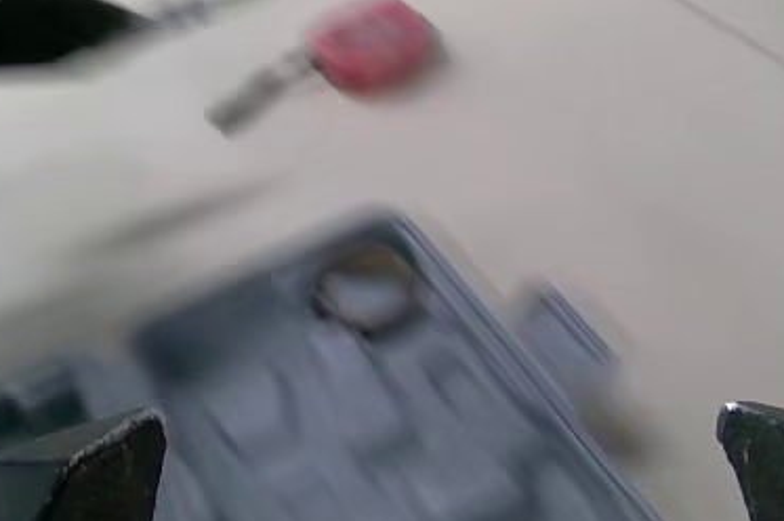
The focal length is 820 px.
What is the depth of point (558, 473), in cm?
25.4
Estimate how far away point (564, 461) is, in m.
0.25
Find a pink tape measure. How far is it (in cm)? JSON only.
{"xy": [375, 45], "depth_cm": 41.0}
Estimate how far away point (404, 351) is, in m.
0.29
